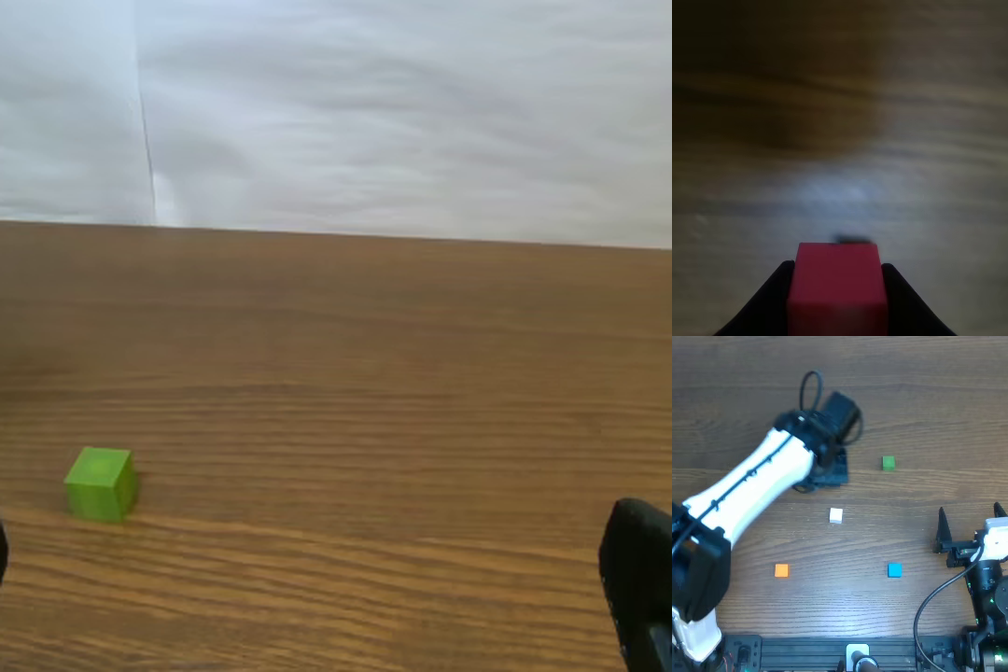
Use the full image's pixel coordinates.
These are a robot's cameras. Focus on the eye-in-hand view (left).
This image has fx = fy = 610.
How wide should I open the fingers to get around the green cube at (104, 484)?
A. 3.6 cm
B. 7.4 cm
A
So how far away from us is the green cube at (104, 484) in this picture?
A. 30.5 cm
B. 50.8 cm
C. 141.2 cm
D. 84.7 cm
A
